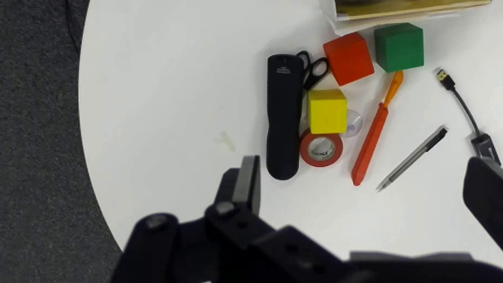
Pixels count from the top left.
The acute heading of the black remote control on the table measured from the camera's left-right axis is 90°.
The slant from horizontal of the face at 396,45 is 3°.
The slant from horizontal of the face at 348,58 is 1°.
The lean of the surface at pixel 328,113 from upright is 86°.
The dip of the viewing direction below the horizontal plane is 63°.
